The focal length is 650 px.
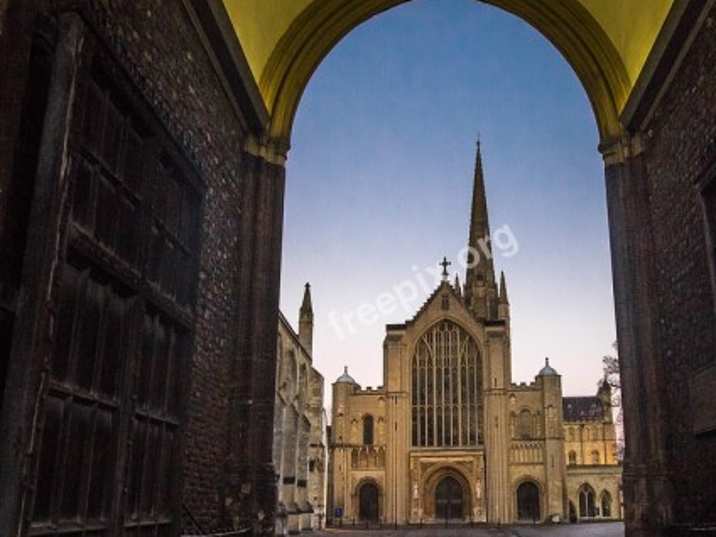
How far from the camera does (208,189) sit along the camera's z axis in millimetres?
8048

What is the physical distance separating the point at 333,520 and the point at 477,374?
13746 mm

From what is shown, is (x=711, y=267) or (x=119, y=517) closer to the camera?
(x=119, y=517)

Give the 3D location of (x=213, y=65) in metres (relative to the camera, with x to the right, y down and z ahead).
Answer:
(-1.62, -2.34, 8.32)

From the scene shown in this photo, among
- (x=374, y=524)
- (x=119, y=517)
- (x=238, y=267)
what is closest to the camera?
(x=119, y=517)

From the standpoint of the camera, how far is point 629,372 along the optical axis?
27.2ft

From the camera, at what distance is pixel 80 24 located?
4.48m

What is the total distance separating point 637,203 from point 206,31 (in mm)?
5879

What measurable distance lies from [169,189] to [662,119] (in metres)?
6.27

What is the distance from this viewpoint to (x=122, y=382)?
486 centimetres

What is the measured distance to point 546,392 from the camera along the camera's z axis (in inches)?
1778

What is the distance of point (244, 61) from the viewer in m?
8.69

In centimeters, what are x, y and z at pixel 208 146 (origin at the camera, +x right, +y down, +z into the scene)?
(-167, -138, 816)

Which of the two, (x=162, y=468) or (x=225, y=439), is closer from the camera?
(x=162, y=468)

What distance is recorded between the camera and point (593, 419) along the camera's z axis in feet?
196

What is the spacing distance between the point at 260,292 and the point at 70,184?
4.96 metres

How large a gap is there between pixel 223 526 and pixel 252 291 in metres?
3.00

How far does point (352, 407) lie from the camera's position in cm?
4643

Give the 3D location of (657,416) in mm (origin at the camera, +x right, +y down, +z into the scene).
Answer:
(3870, 1903, 7815)

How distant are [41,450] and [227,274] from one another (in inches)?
196

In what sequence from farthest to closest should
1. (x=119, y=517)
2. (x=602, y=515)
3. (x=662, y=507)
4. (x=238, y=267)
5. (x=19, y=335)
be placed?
(x=602, y=515)
(x=238, y=267)
(x=662, y=507)
(x=119, y=517)
(x=19, y=335)

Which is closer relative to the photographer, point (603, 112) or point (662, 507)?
point (662, 507)

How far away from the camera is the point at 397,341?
45.7 meters
